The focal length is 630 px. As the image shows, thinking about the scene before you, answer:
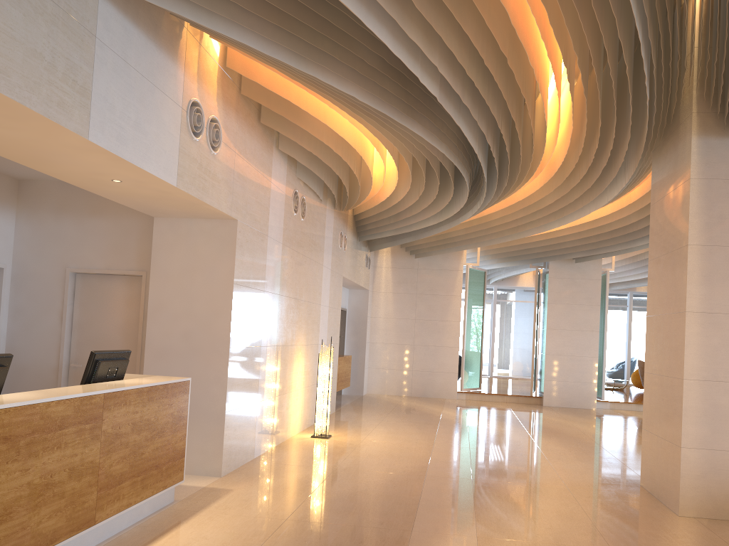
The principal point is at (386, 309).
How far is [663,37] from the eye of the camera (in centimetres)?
479

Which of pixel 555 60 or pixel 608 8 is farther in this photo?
pixel 555 60

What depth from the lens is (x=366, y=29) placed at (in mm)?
4997

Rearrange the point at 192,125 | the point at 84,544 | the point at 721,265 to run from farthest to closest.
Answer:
the point at 721,265 > the point at 192,125 > the point at 84,544

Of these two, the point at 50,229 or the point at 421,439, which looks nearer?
the point at 50,229

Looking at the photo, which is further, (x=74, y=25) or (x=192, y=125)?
(x=192, y=125)

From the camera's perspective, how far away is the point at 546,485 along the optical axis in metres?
6.75

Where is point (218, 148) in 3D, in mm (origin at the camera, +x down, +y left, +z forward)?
(-1485, 1554, 5836)

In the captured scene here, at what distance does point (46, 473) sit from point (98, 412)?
22.3 inches

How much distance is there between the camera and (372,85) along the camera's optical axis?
5.44 meters

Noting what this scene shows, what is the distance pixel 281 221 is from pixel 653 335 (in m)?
4.56

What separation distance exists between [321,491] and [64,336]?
3.29 metres

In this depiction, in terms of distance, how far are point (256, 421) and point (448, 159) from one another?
3.92 meters

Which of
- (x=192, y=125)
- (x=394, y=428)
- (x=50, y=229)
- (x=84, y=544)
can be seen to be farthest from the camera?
(x=394, y=428)

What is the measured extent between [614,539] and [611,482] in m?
2.21

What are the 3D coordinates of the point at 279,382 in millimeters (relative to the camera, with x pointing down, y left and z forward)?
(955, 1388, 8196)

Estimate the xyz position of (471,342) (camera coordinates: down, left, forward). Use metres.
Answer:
(0.85, -2.19, 16.22)

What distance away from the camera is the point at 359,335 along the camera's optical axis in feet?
51.1

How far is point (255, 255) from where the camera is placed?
7.01 m

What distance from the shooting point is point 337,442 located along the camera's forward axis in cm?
868

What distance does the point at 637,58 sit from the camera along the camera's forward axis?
7224mm

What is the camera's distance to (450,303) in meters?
15.9

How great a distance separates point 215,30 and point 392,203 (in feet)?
23.4
